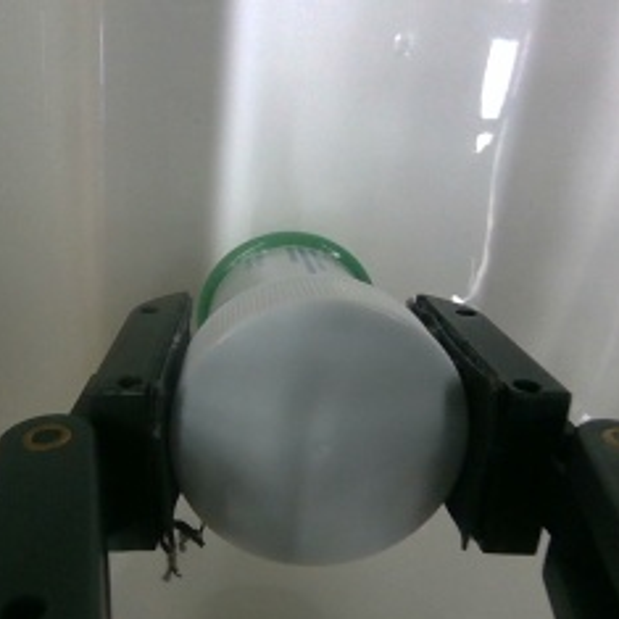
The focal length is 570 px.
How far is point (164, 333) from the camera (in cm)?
9.3
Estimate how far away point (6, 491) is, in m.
0.06
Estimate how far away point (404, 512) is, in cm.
8.1
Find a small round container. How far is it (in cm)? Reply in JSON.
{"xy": [320, 414], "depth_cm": 7.7}
